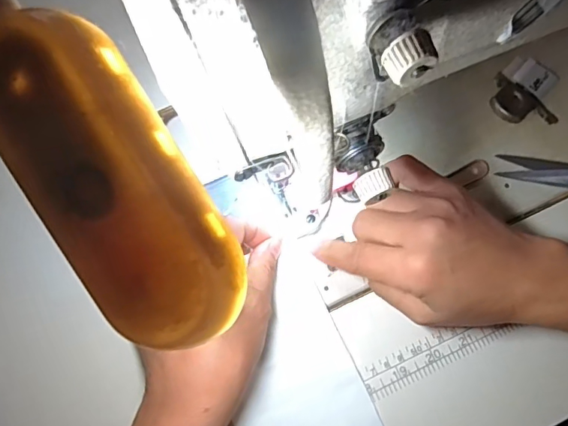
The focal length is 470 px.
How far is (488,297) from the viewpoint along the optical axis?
248 millimetres

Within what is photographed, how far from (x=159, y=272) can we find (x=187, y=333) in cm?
1.4

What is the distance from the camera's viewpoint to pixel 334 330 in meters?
0.306

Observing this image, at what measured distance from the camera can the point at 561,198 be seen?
316 mm

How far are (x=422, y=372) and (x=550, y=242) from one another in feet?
0.380

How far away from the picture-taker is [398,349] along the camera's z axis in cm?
30.1

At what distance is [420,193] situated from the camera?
270 millimetres

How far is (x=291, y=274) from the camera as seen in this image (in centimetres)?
32.0

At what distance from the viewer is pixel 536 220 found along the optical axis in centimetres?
31.9

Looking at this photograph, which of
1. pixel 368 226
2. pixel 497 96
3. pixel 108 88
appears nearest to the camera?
pixel 108 88

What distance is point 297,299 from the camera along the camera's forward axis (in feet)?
1.032

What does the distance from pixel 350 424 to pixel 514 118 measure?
24.4 centimetres

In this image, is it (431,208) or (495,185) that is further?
(495,185)

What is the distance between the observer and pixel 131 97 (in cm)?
10.5

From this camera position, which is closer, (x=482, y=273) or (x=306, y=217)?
(x=482, y=273)

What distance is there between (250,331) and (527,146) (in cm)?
23.7

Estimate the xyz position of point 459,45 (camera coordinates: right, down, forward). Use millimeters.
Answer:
(61, -58, 160)

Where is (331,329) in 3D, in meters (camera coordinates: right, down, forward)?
(0.032, 0.078, 0.306)

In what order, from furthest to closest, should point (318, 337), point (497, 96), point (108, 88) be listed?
point (497, 96), point (318, 337), point (108, 88)

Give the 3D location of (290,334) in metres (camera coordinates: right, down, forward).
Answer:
(0.005, 0.080, 0.308)

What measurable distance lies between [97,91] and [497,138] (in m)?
0.304

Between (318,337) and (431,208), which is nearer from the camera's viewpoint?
(431,208)
